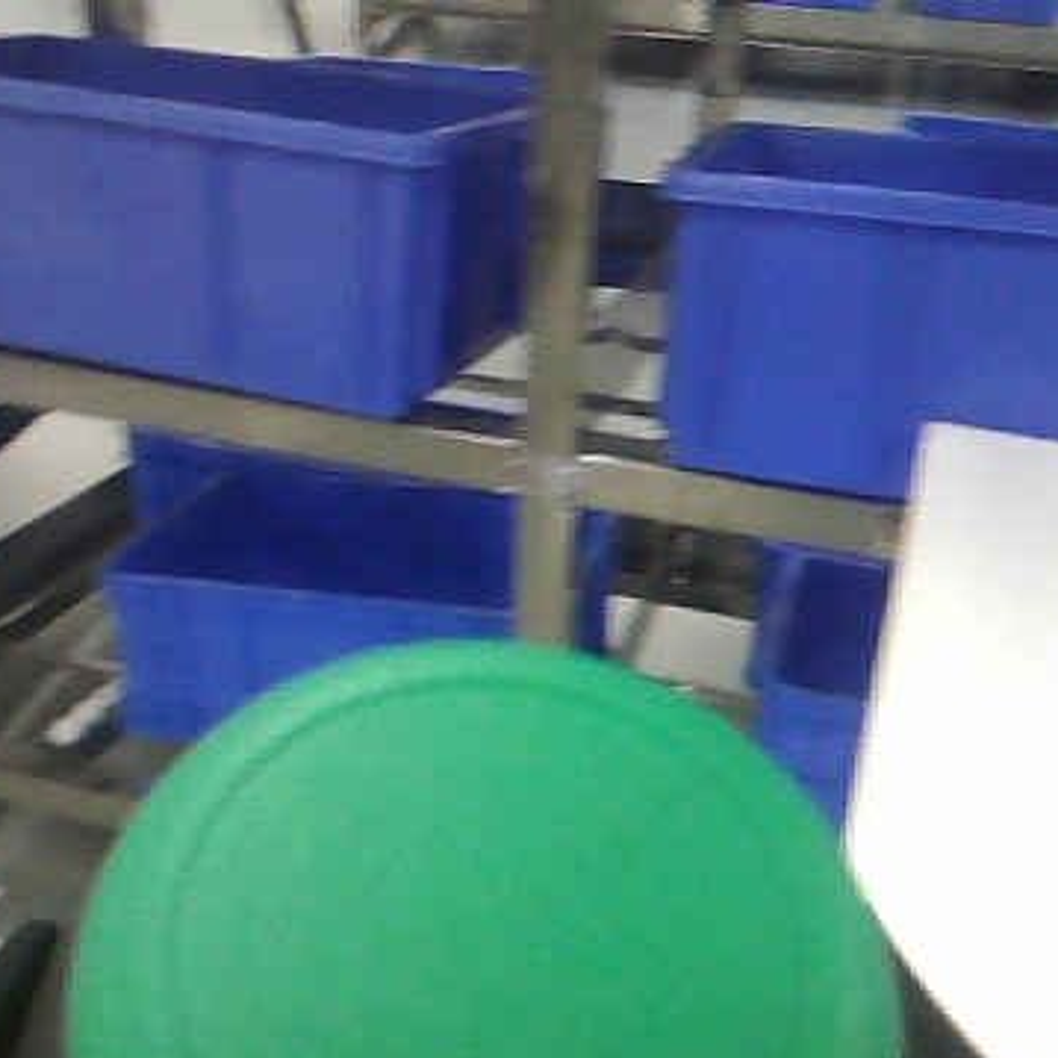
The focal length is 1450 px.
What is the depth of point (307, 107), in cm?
117.1
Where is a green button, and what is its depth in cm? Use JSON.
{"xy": [481, 1018], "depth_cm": 7.4}
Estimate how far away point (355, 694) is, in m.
0.09
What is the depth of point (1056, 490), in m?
0.74
